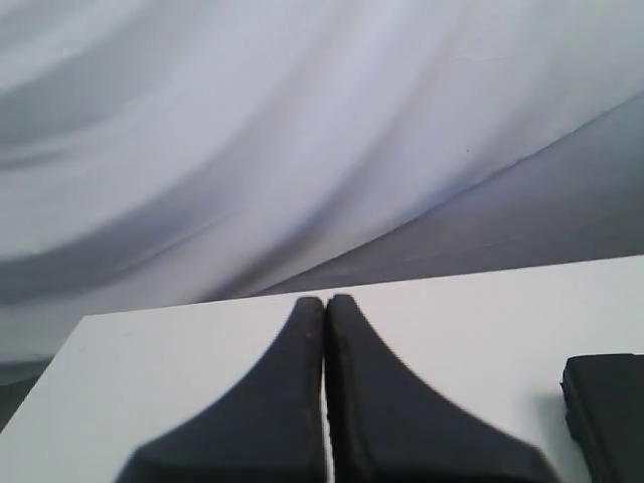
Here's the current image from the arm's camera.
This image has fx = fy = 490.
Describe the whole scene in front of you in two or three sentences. A mostly bare white tabletop stretches out ahead, with a black object partly visible at the right edge. Behind it hangs draped pale fabric with soft folds. My dark gripper points into the view from the bottom centre.
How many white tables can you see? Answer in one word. One
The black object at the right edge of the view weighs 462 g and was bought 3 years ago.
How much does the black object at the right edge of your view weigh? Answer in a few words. 462 g
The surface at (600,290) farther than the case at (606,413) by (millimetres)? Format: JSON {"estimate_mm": 201}
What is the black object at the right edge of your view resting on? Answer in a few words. On the white table
